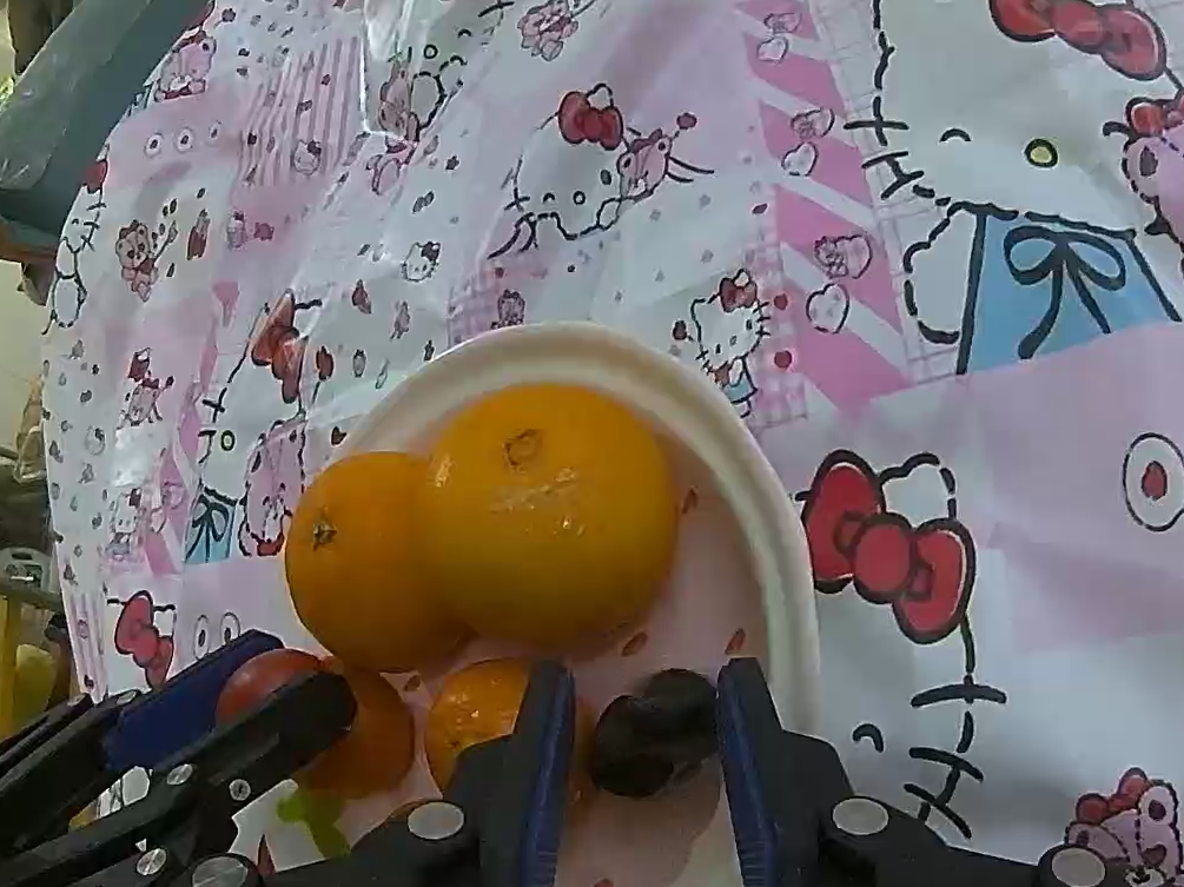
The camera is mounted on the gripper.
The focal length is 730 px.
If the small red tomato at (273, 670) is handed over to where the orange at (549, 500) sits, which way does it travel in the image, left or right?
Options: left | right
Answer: right
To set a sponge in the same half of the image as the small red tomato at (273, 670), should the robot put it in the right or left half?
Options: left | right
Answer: left
